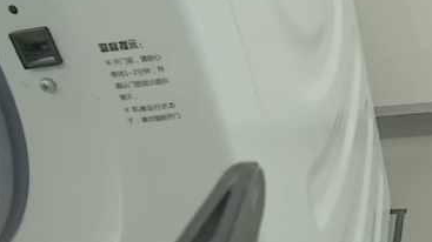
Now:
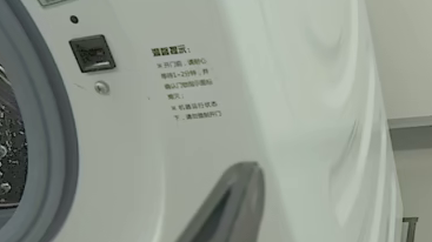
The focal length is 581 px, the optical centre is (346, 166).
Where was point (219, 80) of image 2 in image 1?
[176, 79]
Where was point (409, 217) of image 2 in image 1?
[396, 209]
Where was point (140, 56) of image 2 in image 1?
[88, 52]
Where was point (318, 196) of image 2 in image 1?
[294, 200]
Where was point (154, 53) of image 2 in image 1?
[103, 48]
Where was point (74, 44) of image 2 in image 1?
[15, 37]
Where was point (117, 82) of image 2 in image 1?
[64, 80]
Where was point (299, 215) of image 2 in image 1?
[271, 223]
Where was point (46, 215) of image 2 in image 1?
out of view
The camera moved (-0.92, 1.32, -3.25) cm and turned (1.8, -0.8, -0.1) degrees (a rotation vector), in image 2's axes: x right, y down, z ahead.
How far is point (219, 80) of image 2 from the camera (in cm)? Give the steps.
Match in image 1: (176, 79)
Lens distortion: small
With the camera's turn undone = (176, 79) rotated by (-1.8, 0.8, 0.1) degrees = (186, 98)
Parallax in x = 186 - 219 = -33 px
Pixels from centre = 186 - 346 = -160 px
Depth = (focal length * move right - pixels from centre * move ahead) / parallax = (581 * (-0.92) - (-160) * (-3.25)) / (-33) = (-534.52 - 520) / (-33) = -1054.52 / (-33) = 32.0 cm
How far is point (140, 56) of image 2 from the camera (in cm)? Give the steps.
Match in image 1: (88, 52)
Lens distortion: small
With the camera's turn undone = (88, 52) rotated by (-1.8, 0.8, 0.1) degrees = (99, 71)
Parallax in x = 99 - 140 = -41 px
Pixels from centre = 99 - 346 = -247 px
Depth = (focal length * move right - pixels from centre * move ahead) / parallax = (581 * (-0.92) - (-247) * (-3.25)) / (-41) = (-534.52 - 802.75) / (-41) = -1337.27 / (-41) = 32.6 cm
